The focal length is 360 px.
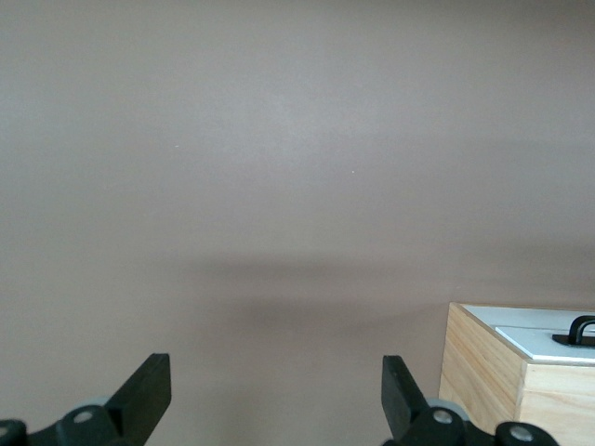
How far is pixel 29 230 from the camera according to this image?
556 mm

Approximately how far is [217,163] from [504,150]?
443 mm

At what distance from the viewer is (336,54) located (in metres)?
0.53

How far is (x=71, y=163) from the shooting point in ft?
1.78

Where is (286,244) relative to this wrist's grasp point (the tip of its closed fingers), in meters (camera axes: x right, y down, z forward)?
(-0.011, -0.034, 0.404)

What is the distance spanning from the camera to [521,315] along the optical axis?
549mm

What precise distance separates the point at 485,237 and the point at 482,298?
103mm

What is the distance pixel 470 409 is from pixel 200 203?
19.26 inches

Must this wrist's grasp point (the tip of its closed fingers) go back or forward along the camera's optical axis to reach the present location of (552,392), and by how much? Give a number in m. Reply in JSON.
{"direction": "forward", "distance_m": 0.224}

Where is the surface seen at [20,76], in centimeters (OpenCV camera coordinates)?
(-40.9, -22.0, 52.4)

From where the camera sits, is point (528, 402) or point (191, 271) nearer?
point (528, 402)

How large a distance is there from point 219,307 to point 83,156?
1.021ft

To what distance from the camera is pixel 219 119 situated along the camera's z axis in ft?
1.76

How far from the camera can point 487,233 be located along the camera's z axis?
0.57m

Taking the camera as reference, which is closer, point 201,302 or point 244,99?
point 244,99

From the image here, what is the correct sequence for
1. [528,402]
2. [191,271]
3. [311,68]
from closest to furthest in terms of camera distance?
[528,402]
[311,68]
[191,271]

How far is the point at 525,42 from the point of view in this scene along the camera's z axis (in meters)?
0.53

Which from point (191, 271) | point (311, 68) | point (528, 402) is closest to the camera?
point (528, 402)

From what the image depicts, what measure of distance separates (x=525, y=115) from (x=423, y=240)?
0.801 feet

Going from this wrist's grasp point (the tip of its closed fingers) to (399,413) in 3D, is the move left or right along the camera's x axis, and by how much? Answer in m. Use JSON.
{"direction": "right", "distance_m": 0.044}

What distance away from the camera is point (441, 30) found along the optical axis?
52.4 cm

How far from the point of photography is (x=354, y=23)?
0.52 m

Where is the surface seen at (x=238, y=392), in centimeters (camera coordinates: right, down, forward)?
(-10.4, 27.8, 60.1)

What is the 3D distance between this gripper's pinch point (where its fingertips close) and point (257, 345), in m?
0.45

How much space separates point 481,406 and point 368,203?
31.6 centimetres

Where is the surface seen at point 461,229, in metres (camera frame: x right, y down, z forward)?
(0.256, 0.003, 0.571)

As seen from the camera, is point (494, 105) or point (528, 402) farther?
point (494, 105)
